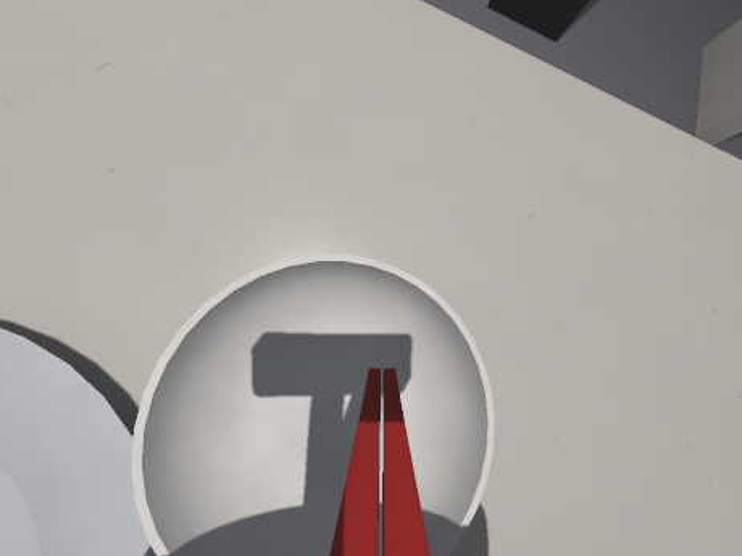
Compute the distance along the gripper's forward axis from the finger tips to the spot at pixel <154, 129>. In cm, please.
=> 8.2 cm.
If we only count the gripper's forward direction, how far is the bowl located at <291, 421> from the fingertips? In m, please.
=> 0.016 m.
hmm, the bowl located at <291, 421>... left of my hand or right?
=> Left.
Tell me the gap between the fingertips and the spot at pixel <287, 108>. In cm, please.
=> 15.7 cm.
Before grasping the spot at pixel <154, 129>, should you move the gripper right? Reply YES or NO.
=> NO.
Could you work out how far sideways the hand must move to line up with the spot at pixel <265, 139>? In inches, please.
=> Left 2.5 in.
